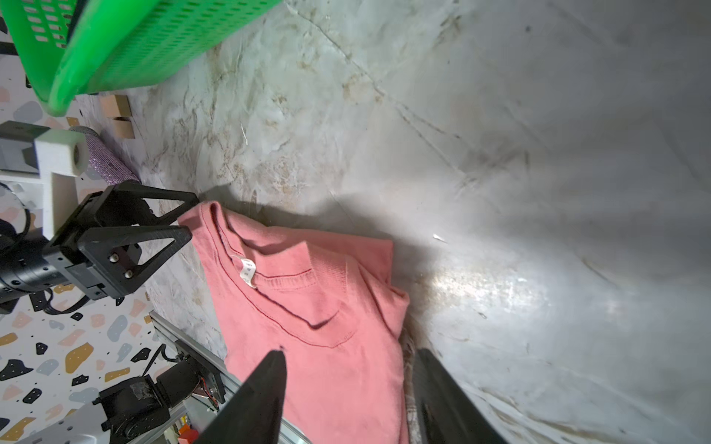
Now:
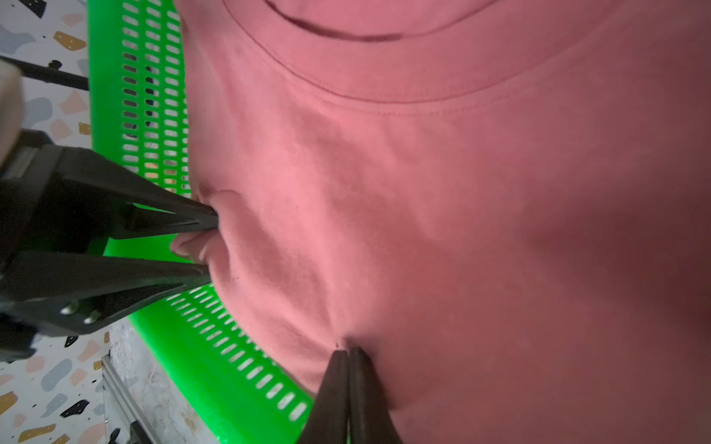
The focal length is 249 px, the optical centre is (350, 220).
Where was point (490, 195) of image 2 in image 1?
out of view
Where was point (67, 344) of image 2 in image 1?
[117, 303]
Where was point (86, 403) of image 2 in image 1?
[148, 350]
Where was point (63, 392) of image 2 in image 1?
[127, 341]
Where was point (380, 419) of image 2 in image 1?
on the gripper
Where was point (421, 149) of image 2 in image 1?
out of view
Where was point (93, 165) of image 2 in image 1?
moved
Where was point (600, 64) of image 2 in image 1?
out of view
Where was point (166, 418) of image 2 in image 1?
[188, 315]
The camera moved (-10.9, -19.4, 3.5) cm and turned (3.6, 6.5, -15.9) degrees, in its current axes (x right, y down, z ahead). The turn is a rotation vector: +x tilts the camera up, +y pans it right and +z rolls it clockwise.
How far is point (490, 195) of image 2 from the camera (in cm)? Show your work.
In image 1: out of view, so can't triangulate
Depth ≈ 7.2 cm
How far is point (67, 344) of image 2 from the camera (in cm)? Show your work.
In image 1: (117, 303)
Lens distortion: small, but non-square pixels can throw off triangulation
Depth ≈ 53.7 cm
